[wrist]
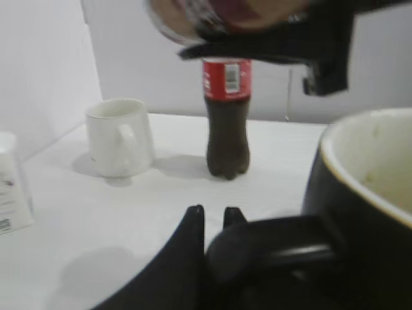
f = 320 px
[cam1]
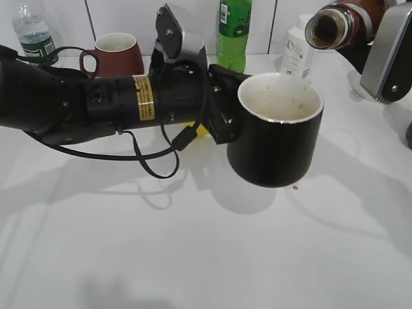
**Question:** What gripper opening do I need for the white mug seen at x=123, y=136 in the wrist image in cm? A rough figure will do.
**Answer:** 8 cm

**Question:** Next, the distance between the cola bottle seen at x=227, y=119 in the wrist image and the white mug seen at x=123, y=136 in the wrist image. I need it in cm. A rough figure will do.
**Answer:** 13 cm

